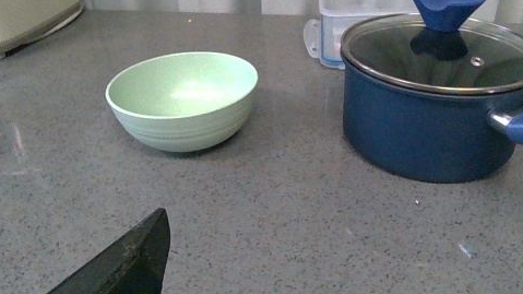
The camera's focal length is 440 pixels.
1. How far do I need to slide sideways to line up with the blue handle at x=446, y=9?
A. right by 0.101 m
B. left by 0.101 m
A
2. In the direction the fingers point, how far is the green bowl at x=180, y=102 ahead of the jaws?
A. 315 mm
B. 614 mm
A
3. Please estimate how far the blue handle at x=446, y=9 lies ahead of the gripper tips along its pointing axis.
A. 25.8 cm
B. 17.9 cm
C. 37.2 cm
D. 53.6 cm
A
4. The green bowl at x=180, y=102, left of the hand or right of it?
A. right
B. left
B
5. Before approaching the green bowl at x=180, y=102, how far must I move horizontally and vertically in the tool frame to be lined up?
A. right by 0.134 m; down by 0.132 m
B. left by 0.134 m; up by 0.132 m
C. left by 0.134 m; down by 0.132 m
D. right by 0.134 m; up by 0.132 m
C
